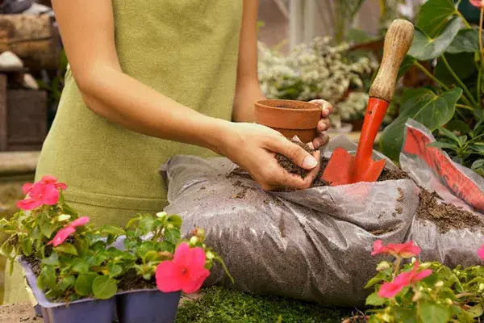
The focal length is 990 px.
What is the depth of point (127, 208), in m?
1.756
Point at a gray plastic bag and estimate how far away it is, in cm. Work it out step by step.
Pixel: (302, 229)
Edges: (166, 210), (476, 253)
Span in pixels = √((476 − 166)² + (253 − 210)²) = 313 px
True span ≈ 44.7 cm
Depth = focal length × true span ÷ span in pixels = 990 × 44.7 ÷ 313 = 141.4 cm
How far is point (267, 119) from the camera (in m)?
1.496
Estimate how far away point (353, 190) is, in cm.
141.2
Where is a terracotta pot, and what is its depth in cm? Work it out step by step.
Pixel: (289, 117)
Edges: (256, 109), (317, 124)
Span in pixels = √((317 − 256)² + (124 − 109)²) = 63 px
True span ≈ 9.5 cm
Depth = focal length × true span ÷ span in pixels = 990 × 9.5 ÷ 63 = 149.3 cm
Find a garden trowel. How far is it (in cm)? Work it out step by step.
Pixel: (373, 115)
Edges: (344, 184), (406, 21)
Span in pixels = √((406 − 344)² + (184 − 21)²) = 174 px
True span ≈ 27.3 cm
Depth = focal length × true span ÷ span in pixels = 990 × 27.3 ÷ 174 = 155.3 cm
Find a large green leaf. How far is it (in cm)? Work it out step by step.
Pixel: (420, 113)
Edges: (380, 145), (457, 87)
Span in pixels = √((457 − 380)² + (145 − 87)²) = 96 px
True span ≈ 19.0 cm
Depth = focal length × true span ÷ span in pixels = 990 × 19.0 ÷ 96 = 195.9 cm
